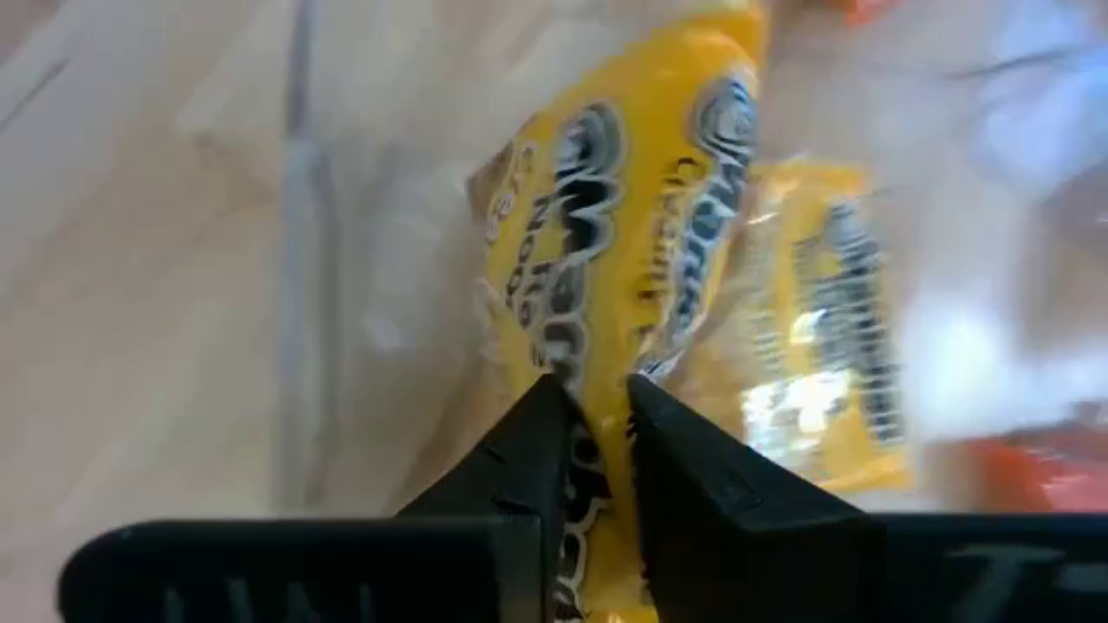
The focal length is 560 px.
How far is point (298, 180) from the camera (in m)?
0.197
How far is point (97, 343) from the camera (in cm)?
17.2
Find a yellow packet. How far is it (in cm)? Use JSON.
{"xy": [606, 196], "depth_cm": 9.8}
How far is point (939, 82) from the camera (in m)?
0.310
